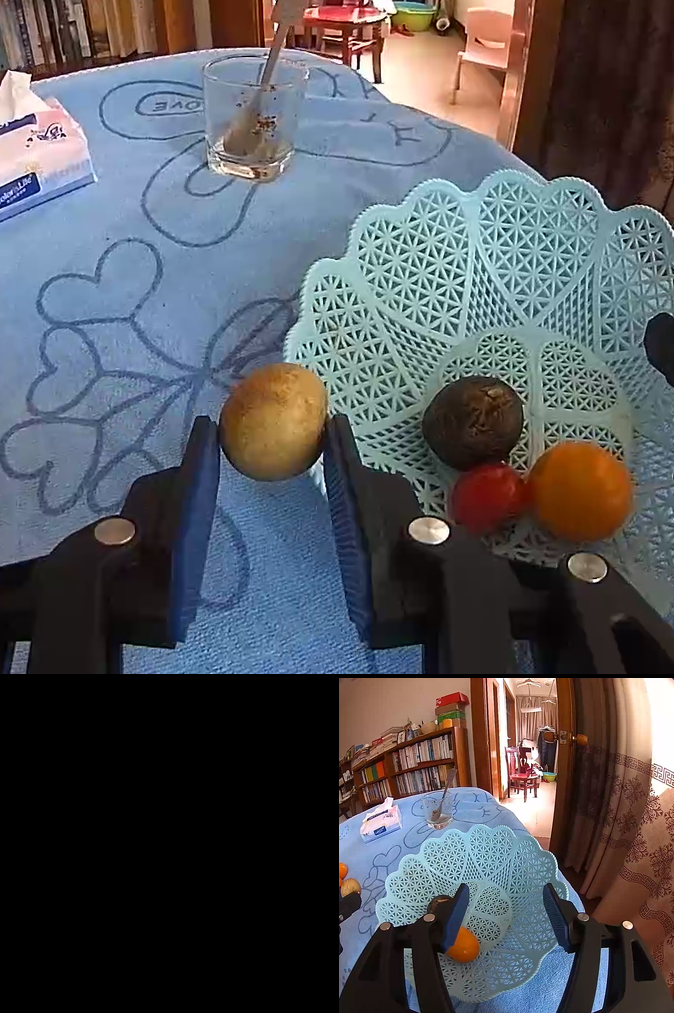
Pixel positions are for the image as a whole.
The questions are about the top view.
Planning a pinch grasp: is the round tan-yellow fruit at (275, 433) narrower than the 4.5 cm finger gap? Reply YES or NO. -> YES
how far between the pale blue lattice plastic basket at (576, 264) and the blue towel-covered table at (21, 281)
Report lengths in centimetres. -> about 30.9 cm
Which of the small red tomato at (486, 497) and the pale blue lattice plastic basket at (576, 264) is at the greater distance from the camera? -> the pale blue lattice plastic basket
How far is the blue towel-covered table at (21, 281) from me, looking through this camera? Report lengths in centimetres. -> about 28.6 cm
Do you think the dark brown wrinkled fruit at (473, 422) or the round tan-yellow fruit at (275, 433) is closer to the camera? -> the round tan-yellow fruit
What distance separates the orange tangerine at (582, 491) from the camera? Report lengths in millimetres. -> about 153 mm
